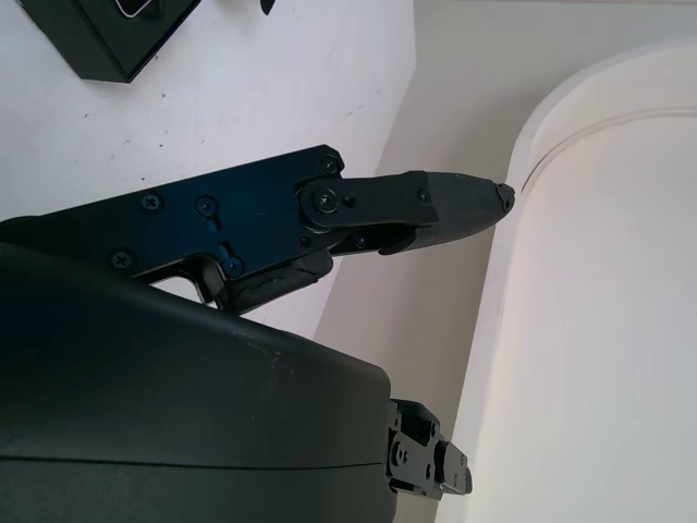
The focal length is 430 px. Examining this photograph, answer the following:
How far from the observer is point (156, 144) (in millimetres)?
310

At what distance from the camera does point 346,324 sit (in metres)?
1.012

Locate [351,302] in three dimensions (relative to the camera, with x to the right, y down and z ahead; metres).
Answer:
(-0.015, 0.095, 1.033)

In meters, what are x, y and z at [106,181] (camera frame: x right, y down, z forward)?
(-0.164, -0.053, 0.278)

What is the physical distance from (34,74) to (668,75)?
129.8 centimetres

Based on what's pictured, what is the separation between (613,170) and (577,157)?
92mm

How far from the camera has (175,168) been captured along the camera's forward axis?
13.15 inches

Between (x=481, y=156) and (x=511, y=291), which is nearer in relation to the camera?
(x=511, y=291)

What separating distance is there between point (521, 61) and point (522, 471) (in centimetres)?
108.8

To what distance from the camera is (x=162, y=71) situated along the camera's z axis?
0.303 meters

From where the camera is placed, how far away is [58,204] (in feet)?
0.823

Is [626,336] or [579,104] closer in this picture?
[626,336]

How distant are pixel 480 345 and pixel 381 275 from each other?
0.363 meters

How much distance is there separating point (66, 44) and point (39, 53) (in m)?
0.016

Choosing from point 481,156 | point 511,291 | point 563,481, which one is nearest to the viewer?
point 563,481

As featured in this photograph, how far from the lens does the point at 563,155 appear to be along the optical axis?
3.647 feet

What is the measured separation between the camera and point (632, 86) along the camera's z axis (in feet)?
3.540

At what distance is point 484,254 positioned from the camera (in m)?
1.011

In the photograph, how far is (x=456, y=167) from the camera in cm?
114.7

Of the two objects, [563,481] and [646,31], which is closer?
[563,481]

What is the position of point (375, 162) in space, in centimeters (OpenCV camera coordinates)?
(3.4, -19.0, 81.8)

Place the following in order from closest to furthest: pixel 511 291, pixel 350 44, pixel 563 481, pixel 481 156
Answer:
pixel 350 44
pixel 563 481
pixel 511 291
pixel 481 156

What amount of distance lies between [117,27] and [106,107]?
2.43 inches
